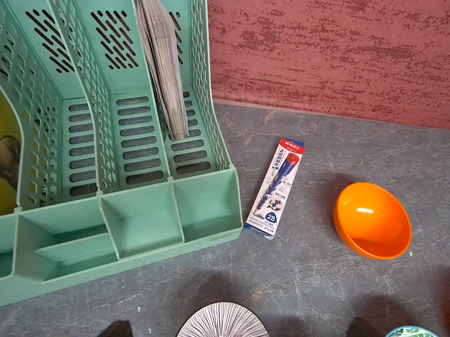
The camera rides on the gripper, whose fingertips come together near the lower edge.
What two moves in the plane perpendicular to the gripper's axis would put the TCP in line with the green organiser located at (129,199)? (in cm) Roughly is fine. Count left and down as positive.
13, 4
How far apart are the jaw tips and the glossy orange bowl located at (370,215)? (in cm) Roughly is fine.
35
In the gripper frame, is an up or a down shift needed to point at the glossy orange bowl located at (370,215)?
down
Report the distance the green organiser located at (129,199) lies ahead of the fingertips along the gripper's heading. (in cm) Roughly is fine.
19
